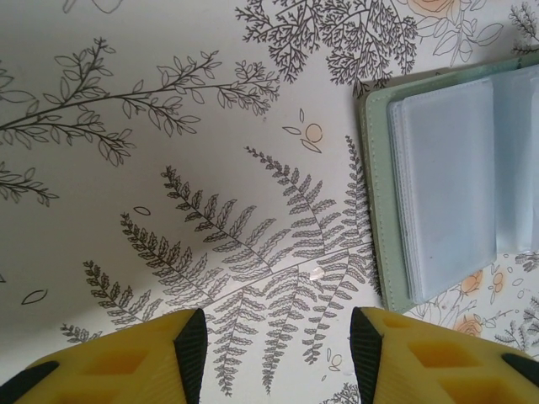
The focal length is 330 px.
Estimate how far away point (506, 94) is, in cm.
14.6
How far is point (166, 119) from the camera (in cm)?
10.3
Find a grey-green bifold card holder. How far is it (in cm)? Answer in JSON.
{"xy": [439, 231], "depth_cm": 15.0}
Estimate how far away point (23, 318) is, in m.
0.096
